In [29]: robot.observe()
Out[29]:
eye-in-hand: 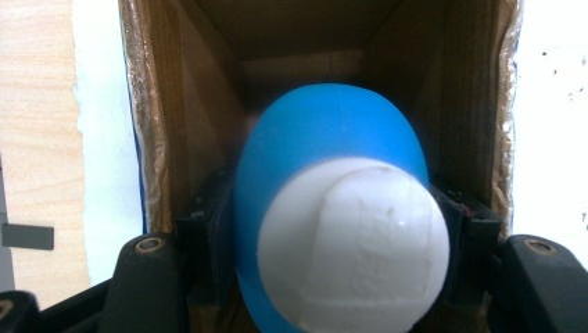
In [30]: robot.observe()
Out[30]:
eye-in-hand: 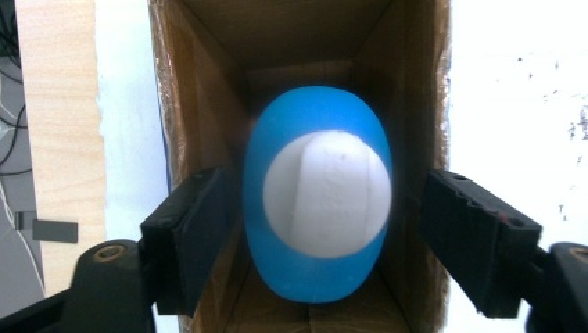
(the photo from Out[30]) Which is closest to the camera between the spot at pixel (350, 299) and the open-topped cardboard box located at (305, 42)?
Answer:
Between the spot at pixel (350, 299) and the open-topped cardboard box located at (305, 42), the one that comes first in depth is the spot at pixel (350, 299).
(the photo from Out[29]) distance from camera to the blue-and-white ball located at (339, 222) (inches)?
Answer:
The distance between the lens and the blue-and-white ball located at (339, 222) is 2 in.
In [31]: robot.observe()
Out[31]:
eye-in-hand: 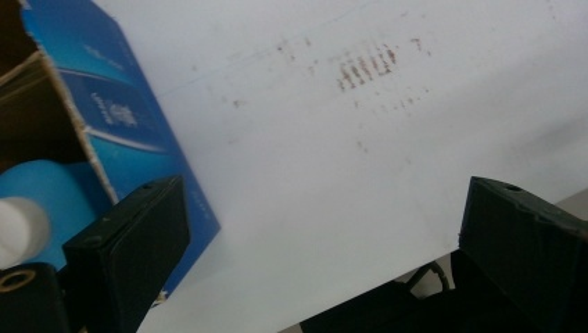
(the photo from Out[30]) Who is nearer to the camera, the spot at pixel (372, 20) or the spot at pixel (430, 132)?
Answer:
Of the spot at pixel (372, 20) and the spot at pixel (430, 132), the shallower in depth is the spot at pixel (430, 132).
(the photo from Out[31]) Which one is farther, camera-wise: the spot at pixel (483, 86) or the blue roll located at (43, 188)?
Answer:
Checking the spot at pixel (483, 86) against the blue roll located at (43, 188), the farther from the camera turns out to be the spot at pixel (483, 86).
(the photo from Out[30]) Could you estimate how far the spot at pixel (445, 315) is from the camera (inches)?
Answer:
The picture puts the spot at pixel (445, 315) at a depth of 4 in.
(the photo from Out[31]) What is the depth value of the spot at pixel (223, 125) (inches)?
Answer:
The spot at pixel (223, 125) sits 13 in from the camera.
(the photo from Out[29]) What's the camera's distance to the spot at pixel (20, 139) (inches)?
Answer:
In camera coordinates, the spot at pixel (20, 139) has a depth of 10 in.
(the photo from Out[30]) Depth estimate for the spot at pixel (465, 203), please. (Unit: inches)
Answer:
The camera is separated from the spot at pixel (465, 203) by 3 in.
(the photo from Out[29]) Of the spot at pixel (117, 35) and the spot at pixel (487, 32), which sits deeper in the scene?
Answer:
Comparing how far the spot at pixel (117, 35) and the spot at pixel (487, 32) are from the camera, the farther is the spot at pixel (117, 35).
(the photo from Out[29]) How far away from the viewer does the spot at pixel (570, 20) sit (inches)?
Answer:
The distance from the camera to the spot at pixel (570, 20) is 9 in.
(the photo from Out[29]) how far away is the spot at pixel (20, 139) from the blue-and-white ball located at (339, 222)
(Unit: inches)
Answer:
Taking depth into account, the blue-and-white ball located at (339, 222) and the spot at pixel (20, 139) are 13 in apart.
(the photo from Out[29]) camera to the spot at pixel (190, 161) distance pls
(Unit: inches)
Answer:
The z-distance from the camera to the spot at pixel (190, 161) is 3 in.
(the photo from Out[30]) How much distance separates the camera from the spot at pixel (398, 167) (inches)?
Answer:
The z-distance from the camera to the spot at pixel (398, 167) is 6 in.
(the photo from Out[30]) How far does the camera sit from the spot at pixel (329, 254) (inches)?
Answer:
The z-distance from the camera to the spot at pixel (329, 254) is 3 in.
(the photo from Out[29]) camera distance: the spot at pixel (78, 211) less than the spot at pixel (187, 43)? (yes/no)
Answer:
No.
